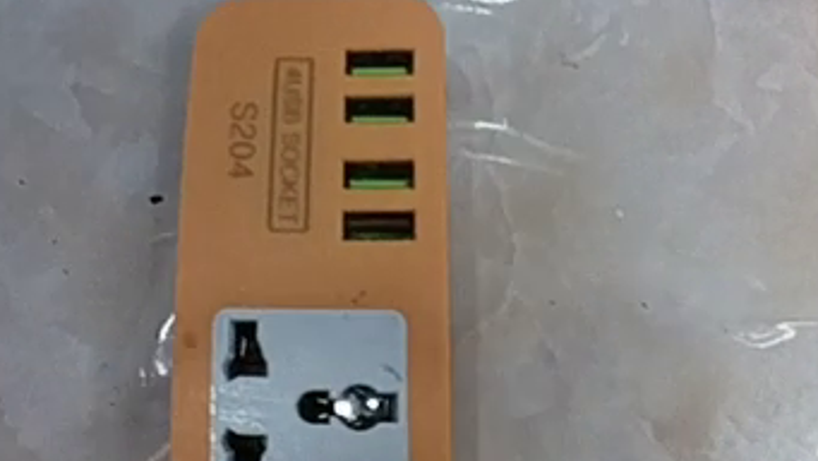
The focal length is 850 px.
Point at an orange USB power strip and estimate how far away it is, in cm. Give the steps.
Location: (313, 380)
Endpoints: (173, 358), (449, 358)
Span in pixels = 449 − 173 = 276 px
Real span ≈ 4.8 cm
Depth = focal length × real span / span in pixels = 850 × 4.8 / 276 = 14.8 cm
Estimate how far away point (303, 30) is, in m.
0.160
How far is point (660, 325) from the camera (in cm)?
17.5
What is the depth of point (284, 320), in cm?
14.3
